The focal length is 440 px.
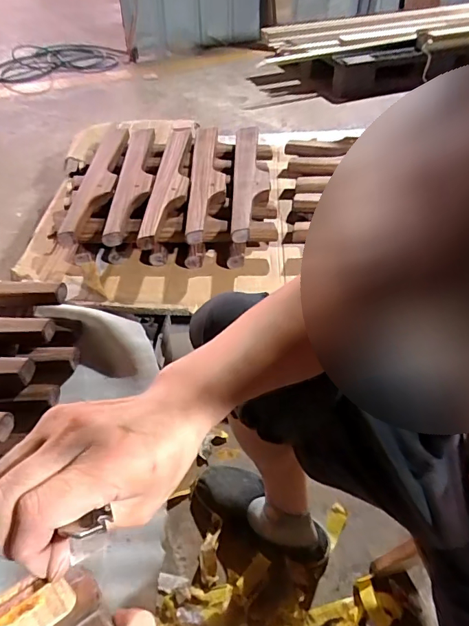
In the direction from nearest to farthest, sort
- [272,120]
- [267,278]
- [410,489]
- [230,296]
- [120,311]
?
[410,489], [230,296], [120,311], [267,278], [272,120]

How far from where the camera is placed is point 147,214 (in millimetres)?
1142

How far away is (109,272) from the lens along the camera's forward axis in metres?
1.136

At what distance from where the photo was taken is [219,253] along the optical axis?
3.768 feet

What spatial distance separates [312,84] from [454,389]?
255.6 cm

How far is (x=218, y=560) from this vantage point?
76.0 cm

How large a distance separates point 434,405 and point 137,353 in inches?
22.75

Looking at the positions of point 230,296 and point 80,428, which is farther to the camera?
point 230,296

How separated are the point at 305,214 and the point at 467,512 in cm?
92.2

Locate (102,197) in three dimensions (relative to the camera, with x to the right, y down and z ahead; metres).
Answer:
(-0.353, -0.309, 1.186)

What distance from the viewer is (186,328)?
1.164 m

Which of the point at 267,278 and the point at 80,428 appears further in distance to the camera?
the point at 267,278

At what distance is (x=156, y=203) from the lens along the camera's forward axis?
114.2cm

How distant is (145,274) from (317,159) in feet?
2.238

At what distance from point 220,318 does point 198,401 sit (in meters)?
0.257

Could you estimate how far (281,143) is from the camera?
1.667 m

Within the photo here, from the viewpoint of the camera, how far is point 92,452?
8.73 inches

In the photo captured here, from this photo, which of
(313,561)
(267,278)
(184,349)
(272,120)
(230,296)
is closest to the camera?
(230,296)

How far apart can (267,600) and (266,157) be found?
4.052 ft

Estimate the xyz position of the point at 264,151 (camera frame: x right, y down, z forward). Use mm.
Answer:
(99, -535, 1467)

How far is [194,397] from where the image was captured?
0.972 ft

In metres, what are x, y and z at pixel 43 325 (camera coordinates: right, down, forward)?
(-0.351, 0.023, 0.815)

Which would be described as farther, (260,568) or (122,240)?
(122,240)
